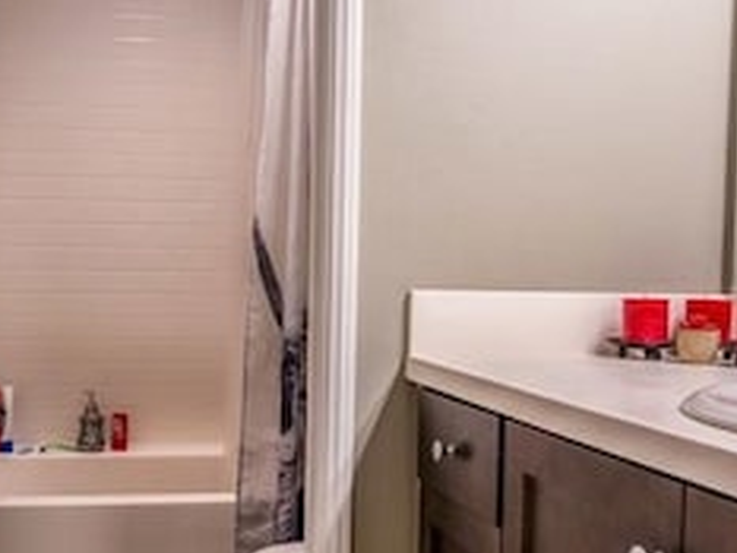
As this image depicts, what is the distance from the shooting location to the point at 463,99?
1.69 metres

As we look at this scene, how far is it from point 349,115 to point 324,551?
2.37 ft

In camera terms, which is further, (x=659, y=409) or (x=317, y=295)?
(x=317, y=295)

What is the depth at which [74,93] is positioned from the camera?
3.10m

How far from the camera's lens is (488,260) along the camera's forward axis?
67.2 inches

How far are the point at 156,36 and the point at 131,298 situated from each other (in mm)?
870

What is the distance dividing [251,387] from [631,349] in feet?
3.49

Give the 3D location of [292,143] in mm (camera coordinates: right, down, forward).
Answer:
(-203, -337, 2490)

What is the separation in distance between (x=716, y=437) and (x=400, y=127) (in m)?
0.87

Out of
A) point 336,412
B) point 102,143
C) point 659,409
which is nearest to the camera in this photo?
point 659,409

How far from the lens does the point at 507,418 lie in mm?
1305

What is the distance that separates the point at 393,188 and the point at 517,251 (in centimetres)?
24

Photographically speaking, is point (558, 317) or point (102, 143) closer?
point (558, 317)

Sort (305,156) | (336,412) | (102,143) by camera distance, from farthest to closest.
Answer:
(102,143) > (305,156) > (336,412)

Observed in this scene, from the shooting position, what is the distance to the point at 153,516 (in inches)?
99.2

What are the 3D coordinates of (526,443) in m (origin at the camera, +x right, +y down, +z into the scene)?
(0.19, 0.21, 1.24)

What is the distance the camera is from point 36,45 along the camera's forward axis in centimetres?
305

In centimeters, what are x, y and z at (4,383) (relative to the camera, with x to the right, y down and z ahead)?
(-120, 35, 305)

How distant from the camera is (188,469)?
10.3 ft

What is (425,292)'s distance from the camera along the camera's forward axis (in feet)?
5.42

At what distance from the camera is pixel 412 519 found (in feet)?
5.47

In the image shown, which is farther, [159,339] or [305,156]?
[159,339]

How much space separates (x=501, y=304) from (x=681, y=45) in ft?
1.84
